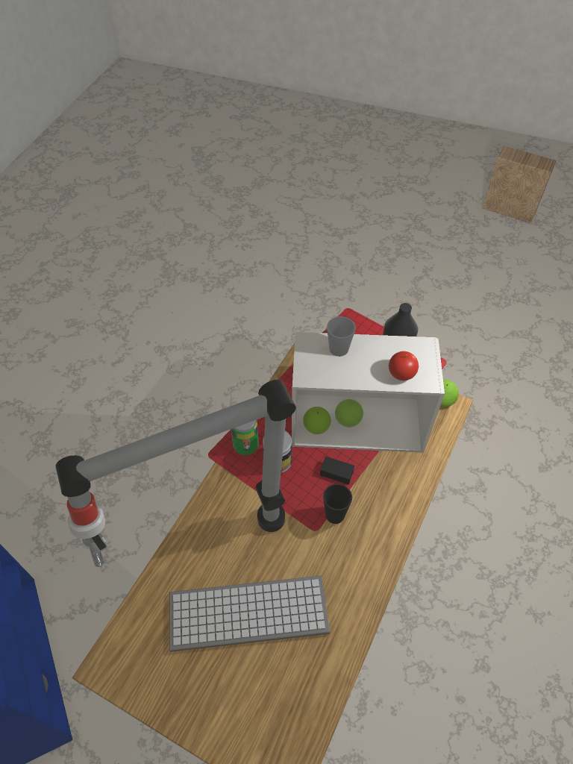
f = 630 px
Checking: how far is the jar @ <245, 438> from my camera right now (cm)? Format: JSON
=> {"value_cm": 162}
Who's farther from the camera here, the keyboard @ <247, 613> or the spot at <125, 440>? Format: JSON
=> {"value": "spot at <125, 440>"}
Who is nearer to the camera, the spot at <249, 119> or the box @ <336, 470>? Format: JSON
=> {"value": "box @ <336, 470>"}
